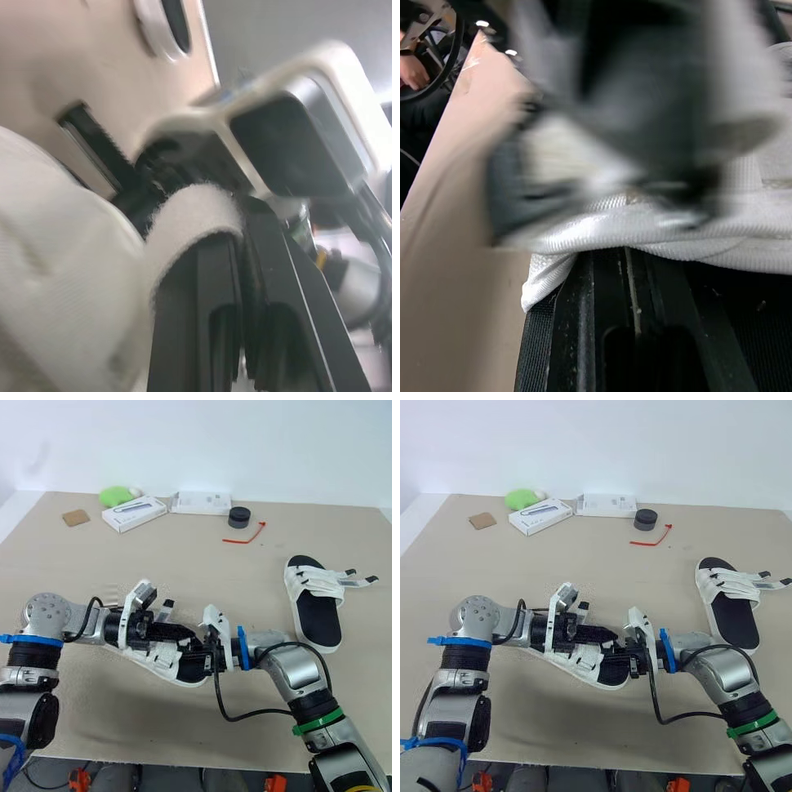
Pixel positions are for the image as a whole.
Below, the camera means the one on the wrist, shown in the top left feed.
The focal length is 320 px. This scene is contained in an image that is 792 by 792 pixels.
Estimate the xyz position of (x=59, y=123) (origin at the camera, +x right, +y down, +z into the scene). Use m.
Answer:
(-0.064, -0.035, 0.151)

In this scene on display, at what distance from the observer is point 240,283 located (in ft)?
0.218

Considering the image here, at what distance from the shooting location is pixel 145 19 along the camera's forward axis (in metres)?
0.270

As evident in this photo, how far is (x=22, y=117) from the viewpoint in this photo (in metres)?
0.137

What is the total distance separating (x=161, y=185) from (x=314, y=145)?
0.067 metres

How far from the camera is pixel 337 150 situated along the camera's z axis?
0.103 meters

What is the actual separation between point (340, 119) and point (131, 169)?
90 millimetres

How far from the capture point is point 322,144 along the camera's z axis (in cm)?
10.2

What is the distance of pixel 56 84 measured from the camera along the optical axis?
161 mm

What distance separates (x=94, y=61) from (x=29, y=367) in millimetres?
182

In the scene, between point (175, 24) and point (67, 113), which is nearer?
point (67, 113)

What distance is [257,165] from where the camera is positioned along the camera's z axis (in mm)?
123

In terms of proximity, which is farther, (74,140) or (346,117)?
(74,140)

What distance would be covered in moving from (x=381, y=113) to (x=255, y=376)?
0.094 meters

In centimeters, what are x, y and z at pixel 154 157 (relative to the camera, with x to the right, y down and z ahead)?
(-1.9, -1.8, 14.7)

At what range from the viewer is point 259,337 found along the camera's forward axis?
0.200 ft

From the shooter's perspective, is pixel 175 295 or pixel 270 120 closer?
pixel 175 295
